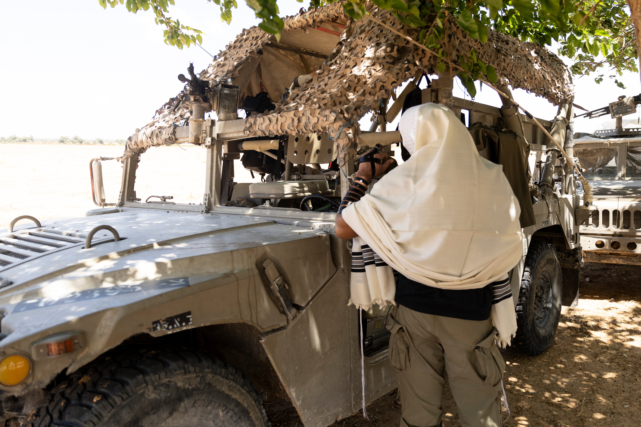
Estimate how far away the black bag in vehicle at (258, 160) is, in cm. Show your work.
Opposite edges: (240, 159), (275, 169)
Physical size ≈ 31.0 cm
Size in the image = √((275 − 240)² + (169 − 159)²) = 36 px
Focal length ≈ 460 px
Distance from the camera = focal length × physical size ÷ size in the image = 460 × 31.0 ÷ 36 = 396.1 cm
